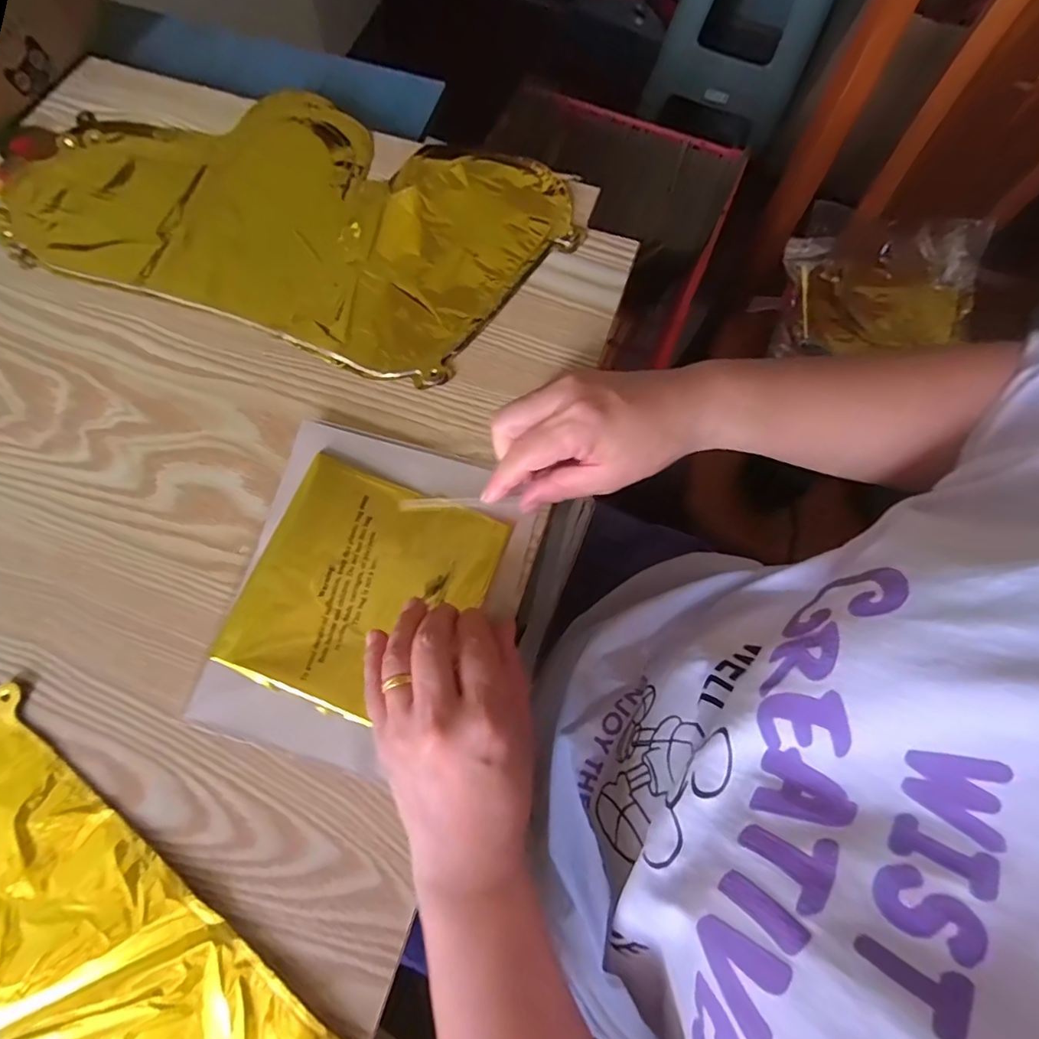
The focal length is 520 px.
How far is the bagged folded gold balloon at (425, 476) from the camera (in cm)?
31.0
